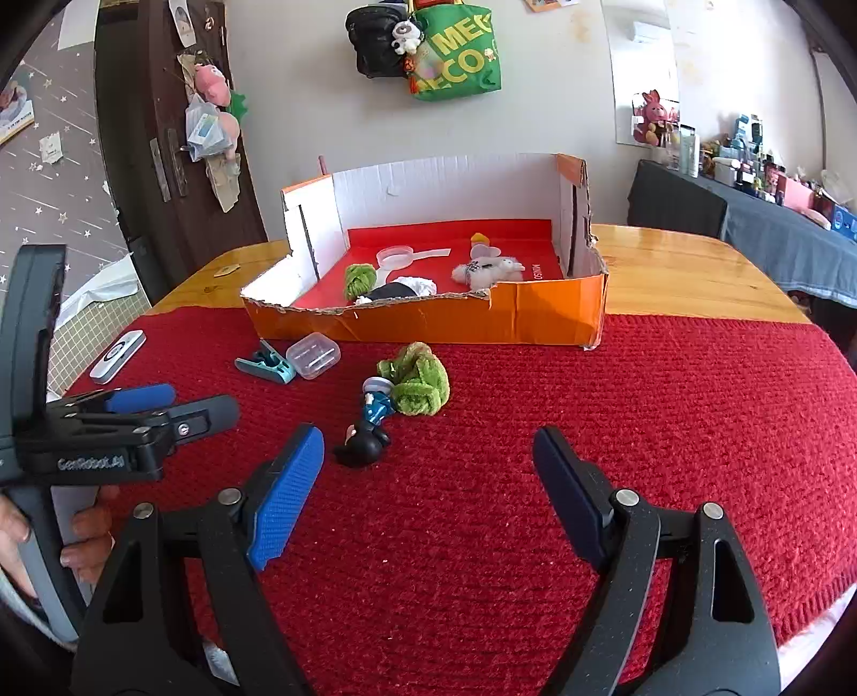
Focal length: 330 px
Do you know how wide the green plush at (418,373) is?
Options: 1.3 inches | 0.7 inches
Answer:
1.3 inches
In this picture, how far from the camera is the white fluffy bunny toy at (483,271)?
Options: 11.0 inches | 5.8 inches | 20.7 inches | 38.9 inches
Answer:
11.0 inches
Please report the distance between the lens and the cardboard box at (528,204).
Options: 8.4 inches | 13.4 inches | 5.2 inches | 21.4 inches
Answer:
13.4 inches
